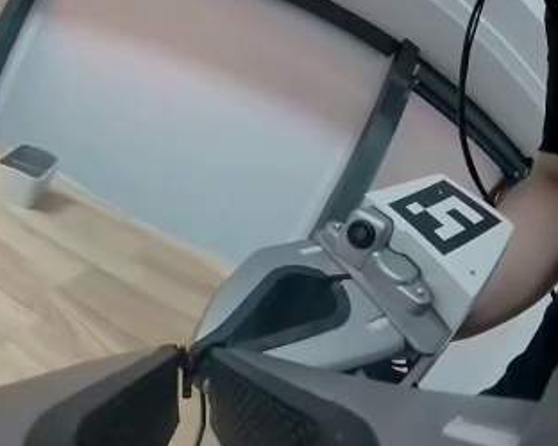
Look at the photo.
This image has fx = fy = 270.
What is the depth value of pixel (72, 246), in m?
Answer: It's 0.334 m away.
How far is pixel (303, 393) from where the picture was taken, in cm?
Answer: The camera is 6.9 cm from pixel (303, 393).
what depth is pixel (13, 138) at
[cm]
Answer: Around 83.0 cm.
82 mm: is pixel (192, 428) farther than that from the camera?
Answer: Yep
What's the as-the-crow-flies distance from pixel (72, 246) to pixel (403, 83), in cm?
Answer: About 127.9 cm apart.
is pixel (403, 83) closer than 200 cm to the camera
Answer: Yep
